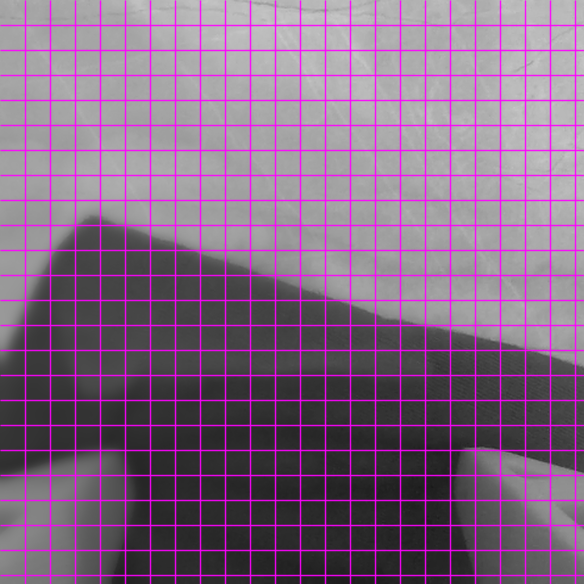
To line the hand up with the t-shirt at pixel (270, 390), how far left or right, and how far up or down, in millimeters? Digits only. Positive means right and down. [-4, -17]
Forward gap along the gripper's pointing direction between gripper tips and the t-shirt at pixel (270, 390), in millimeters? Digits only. 5
